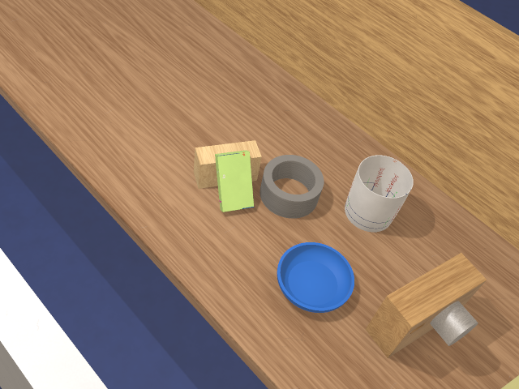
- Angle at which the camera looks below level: 51 degrees
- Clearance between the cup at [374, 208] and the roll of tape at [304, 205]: 0.047 meters
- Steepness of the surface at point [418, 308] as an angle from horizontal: 0 degrees
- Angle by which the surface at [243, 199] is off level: 51 degrees
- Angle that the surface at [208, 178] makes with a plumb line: 0 degrees
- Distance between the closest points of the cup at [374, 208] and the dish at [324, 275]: 0.083 meters
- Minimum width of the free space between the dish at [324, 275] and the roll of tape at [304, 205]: 0.067 meters
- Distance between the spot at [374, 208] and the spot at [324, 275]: 0.137 meters
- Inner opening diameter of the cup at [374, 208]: 0.090 meters
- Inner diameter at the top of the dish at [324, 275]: 0.113 meters
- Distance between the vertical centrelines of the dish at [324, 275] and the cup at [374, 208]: 0.188 meters
